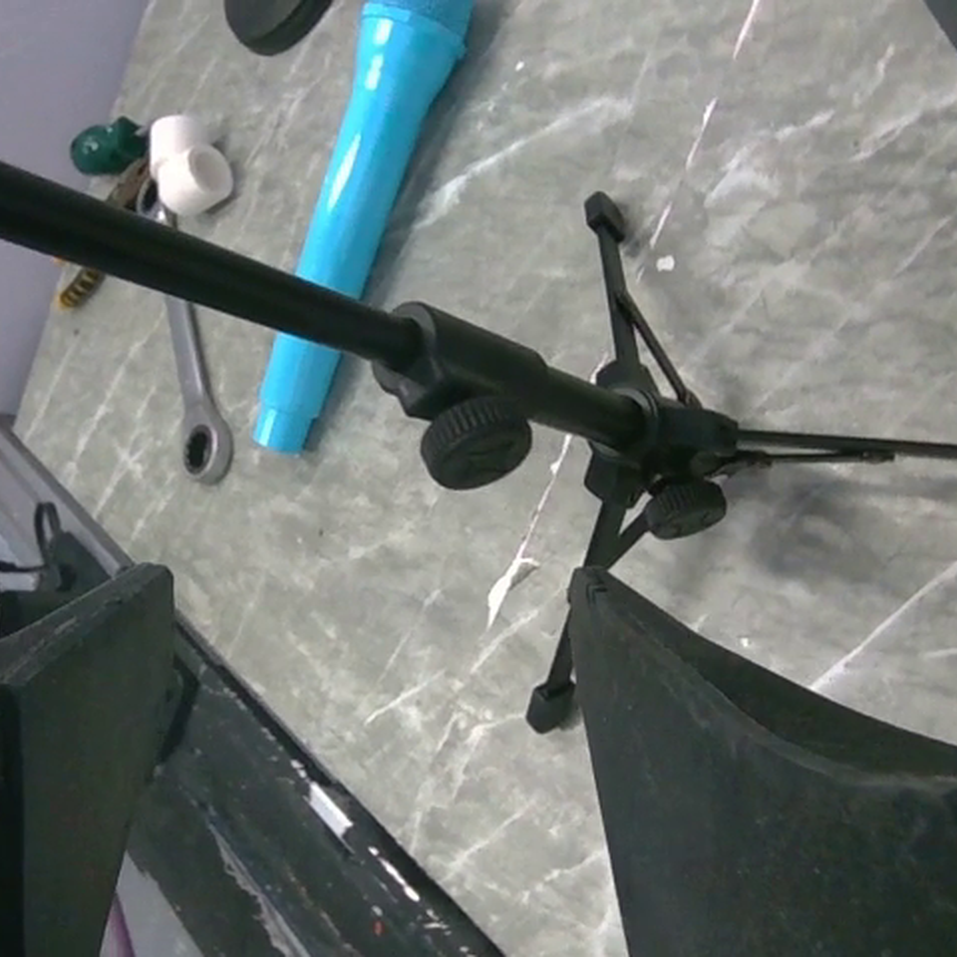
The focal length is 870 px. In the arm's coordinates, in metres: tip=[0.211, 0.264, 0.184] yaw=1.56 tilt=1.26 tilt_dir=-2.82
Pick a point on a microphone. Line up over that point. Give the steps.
Microphone: at (411, 48)
Going straight down, the gripper lands at: (775, 633)
Gap right in the picture ≈ -0.113 m
Gap up in the picture ≈ 0.254 m
Picture right, in the arm's axes = (cos(yaw), sin(yaw)) = (cos(1.56), sin(1.56)) = (0.011, 1.000)
Picture up, in the arm's axes = (-sin(yaw), cos(yaw)) = (-1.000, 0.011)
Move = gap right × picture right + gap up × picture up = -0.113 × (0.011, 1.000) + 0.254 × (-1.000, 0.011) = (-0.255, -0.110) m
Target = tip + move = (0.211, 0.264) + (-0.255, -0.110) = (-0.044, 0.154) m
Length of the move = √((-0.255)² + (-0.110)²) = 0.278 m
Lined up before moving (within 0.02 m)? 0.278 ≥ 0.02, so no
